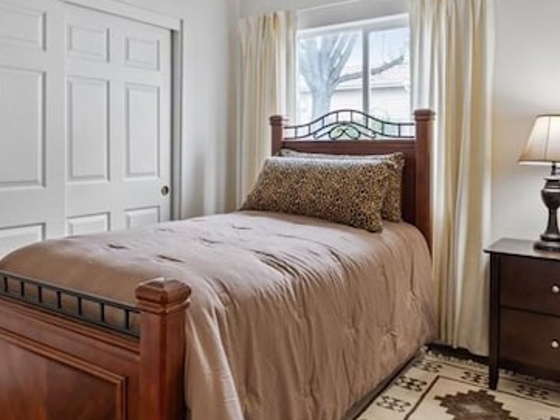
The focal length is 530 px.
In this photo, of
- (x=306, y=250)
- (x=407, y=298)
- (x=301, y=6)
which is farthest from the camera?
(x=301, y=6)

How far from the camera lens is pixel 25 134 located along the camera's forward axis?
2.66 m

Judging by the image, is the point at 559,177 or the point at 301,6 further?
the point at 301,6

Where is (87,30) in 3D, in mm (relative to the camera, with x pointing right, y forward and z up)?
(-1127, 2942, 1053)

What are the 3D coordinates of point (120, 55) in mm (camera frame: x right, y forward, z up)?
(-999, 3168, 970)

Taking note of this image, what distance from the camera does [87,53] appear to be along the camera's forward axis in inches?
117

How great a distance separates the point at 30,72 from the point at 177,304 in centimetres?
193

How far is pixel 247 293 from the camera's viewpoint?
1.65 meters

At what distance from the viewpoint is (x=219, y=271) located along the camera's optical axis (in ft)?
5.52

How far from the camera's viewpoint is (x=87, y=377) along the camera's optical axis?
1511mm

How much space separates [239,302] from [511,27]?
91.3 inches

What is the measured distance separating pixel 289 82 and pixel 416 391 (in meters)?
2.15

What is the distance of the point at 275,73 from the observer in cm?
374

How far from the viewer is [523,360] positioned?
2623mm

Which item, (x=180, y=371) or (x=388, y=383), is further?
(x=388, y=383)

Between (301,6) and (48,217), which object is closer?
(48,217)

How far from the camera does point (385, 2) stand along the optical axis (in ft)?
11.0

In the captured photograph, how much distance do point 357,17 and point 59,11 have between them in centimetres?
189

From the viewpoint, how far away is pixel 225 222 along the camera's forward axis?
8.66 feet

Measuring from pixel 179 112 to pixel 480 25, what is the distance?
6.48 feet

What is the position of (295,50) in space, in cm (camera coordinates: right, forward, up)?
(11, 371, 115)

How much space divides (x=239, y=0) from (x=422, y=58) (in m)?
1.64

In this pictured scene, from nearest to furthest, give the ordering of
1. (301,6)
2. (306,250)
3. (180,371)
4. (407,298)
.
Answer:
(180,371) → (306,250) → (407,298) → (301,6)
